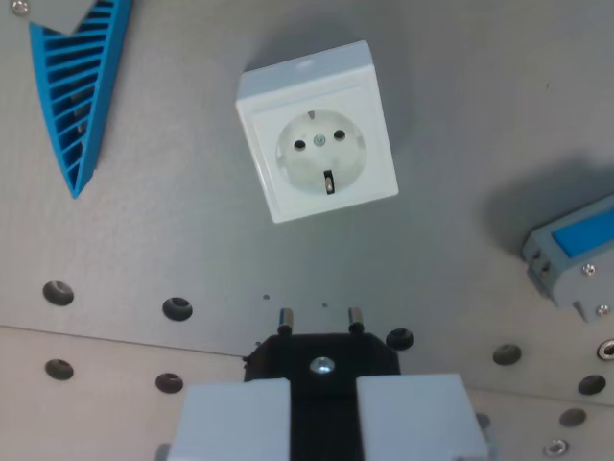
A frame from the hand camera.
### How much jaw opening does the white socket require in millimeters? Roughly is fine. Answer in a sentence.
The real width of the white socket is roughly 58 mm.

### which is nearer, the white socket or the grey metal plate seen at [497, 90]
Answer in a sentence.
Between the white socket and the grey metal plate seen at [497, 90], the one that comes first in depth is the white socket.

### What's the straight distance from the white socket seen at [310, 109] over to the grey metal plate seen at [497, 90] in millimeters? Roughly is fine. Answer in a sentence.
The grey metal plate seen at [497, 90] lies at a distance from the white socket seen at [310, 109] of about 109 mm.

